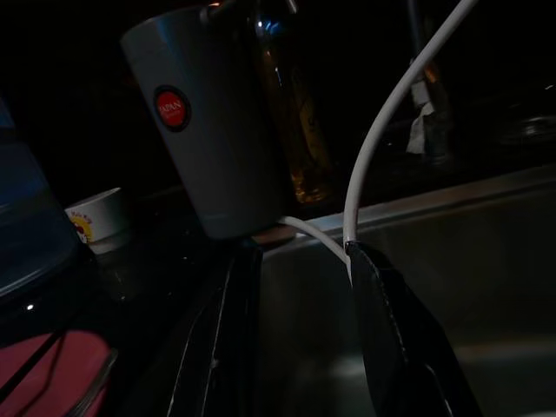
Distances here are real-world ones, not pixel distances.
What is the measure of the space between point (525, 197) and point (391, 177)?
0.139 meters

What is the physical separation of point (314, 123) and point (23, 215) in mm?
420

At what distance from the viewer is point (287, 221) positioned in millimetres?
421

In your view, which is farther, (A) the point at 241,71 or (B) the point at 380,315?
(A) the point at 241,71

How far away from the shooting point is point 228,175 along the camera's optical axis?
0.394m

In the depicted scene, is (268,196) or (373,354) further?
(268,196)

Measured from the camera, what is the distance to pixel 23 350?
10.26 inches

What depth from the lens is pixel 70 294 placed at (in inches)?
15.76

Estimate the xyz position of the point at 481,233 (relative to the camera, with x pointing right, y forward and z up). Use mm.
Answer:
(218, 367, -33)

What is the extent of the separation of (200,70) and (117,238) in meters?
0.301

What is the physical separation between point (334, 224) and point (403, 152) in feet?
0.478

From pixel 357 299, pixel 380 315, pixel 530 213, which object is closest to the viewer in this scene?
pixel 380 315

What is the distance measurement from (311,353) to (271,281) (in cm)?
10.2

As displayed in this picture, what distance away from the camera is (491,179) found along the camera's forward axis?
37.2 centimetres

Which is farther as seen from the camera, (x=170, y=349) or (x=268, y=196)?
(x=268, y=196)

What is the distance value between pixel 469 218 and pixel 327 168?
0.170 metres

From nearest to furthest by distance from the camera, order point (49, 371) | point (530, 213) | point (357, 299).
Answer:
point (357, 299)
point (49, 371)
point (530, 213)

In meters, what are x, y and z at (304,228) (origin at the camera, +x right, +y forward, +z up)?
(0.033, 0.410, -0.031)

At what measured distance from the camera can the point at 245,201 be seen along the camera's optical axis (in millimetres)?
404

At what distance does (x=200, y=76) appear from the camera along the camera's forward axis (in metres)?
0.362

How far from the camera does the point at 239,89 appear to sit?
378mm

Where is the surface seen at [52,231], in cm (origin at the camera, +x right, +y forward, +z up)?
(-34.3, 53.8, -4.5)

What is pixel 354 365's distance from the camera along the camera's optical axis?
1.362 ft
